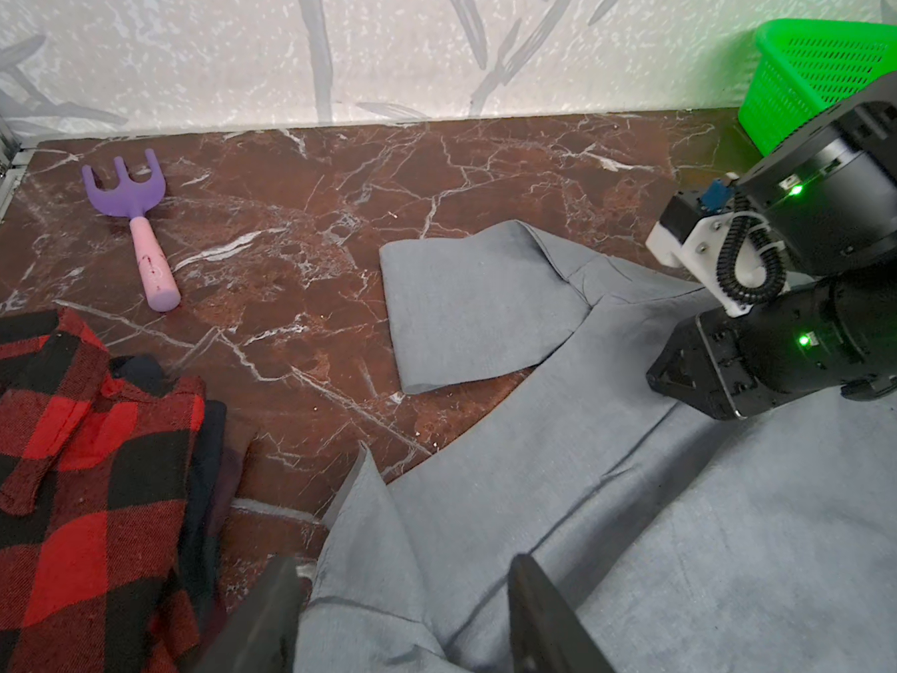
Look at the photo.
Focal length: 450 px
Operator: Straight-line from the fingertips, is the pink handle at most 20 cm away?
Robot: no
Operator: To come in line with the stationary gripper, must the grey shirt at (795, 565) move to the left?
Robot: yes
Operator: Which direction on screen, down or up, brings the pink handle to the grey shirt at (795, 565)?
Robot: down
